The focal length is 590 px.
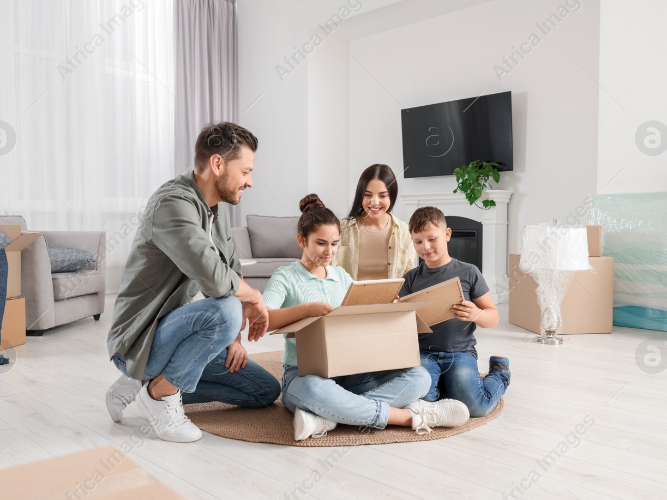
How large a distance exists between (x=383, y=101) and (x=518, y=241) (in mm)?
1889

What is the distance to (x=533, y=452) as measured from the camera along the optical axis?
61.6 inches

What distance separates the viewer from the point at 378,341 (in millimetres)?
1694

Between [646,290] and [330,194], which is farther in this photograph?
[330,194]

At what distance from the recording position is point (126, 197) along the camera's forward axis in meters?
5.09

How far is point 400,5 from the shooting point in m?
4.77

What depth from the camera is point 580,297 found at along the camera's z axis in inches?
130

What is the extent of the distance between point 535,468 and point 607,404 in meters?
0.70

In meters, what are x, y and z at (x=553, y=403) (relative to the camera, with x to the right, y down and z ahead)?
(0.74, 0.52, 2.01)

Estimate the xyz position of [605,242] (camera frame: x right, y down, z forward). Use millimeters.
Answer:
(1636, -43, 3595)

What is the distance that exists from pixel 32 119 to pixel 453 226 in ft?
11.1

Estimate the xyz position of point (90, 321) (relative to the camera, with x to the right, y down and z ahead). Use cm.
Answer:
(-154, 45, 375)

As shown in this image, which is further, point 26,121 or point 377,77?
point 377,77

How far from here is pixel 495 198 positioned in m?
4.59

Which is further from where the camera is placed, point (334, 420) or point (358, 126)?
point (358, 126)

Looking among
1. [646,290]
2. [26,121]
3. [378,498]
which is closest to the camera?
[378,498]

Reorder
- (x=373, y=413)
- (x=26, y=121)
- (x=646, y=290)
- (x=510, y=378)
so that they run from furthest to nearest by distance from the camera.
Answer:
1. (x=26, y=121)
2. (x=646, y=290)
3. (x=510, y=378)
4. (x=373, y=413)

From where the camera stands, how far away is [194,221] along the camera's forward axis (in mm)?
1563

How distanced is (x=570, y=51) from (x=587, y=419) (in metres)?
3.22

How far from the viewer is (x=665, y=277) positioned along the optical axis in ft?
11.1

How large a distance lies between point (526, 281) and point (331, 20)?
2.97 metres

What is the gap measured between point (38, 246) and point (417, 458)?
7.99 feet

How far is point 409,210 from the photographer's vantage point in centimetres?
520
